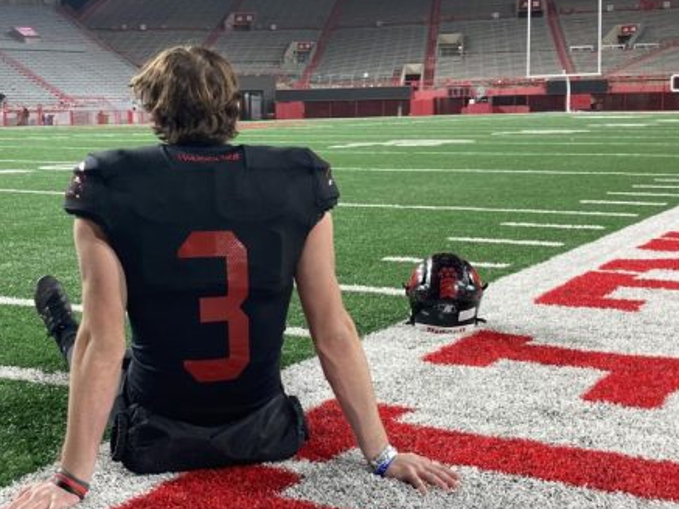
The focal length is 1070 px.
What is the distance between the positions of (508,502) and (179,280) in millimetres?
914

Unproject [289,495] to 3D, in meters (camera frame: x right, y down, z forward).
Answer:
(-0.12, 0.56, 2.49)

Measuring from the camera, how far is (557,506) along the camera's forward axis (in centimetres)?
245

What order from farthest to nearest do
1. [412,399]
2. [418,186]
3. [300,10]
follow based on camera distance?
[300,10]
[418,186]
[412,399]

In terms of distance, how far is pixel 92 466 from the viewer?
2.38 metres

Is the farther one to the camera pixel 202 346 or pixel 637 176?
pixel 637 176

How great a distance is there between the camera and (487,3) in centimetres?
5638

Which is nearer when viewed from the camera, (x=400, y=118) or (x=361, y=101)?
(x=400, y=118)

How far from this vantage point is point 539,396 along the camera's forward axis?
339 cm

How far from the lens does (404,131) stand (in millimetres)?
25864

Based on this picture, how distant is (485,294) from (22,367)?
2316mm

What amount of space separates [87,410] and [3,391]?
1059mm

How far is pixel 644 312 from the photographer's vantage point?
4.67 metres

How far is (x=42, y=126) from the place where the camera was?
37.9m

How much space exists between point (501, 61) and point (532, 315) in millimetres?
47425

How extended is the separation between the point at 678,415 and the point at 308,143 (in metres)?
17.5

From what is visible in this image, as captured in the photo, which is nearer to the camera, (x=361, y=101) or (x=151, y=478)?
(x=151, y=478)

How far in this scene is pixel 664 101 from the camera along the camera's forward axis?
4454cm

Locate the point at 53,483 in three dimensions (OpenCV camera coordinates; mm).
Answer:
(-642, 516, 2360)

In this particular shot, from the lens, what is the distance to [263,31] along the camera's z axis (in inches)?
2319

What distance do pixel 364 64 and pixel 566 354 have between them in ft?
167

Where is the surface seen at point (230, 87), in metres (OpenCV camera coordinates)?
(-0.26, -0.39, 2.52)

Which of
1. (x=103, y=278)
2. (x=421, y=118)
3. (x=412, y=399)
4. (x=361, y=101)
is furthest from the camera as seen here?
(x=361, y=101)
